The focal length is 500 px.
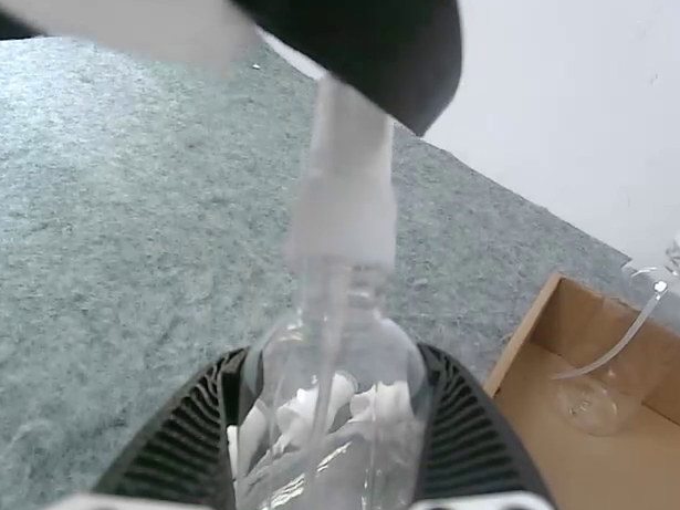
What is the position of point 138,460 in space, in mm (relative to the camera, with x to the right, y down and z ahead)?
(-34, 34, 85)

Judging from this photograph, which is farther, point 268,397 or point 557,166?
point 557,166

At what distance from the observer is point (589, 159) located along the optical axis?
415 mm

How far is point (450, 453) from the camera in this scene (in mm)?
89

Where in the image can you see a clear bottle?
(328, 460)

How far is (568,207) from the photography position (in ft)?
1.448

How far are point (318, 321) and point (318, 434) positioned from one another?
0.081ft

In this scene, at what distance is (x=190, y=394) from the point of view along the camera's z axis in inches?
4.05

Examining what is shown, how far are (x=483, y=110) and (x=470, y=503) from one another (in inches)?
17.31

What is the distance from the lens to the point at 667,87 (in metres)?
0.360

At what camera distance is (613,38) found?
1.217ft

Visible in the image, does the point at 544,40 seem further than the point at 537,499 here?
Yes

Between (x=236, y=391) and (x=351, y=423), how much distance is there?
27 millimetres

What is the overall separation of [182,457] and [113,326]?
18.7 cm

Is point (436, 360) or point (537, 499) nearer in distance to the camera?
point (537, 499)

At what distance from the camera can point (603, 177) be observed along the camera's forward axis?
41.4 cm

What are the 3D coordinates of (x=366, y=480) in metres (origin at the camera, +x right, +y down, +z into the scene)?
(0.006, 0.051, 0.112)

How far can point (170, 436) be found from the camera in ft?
0.299
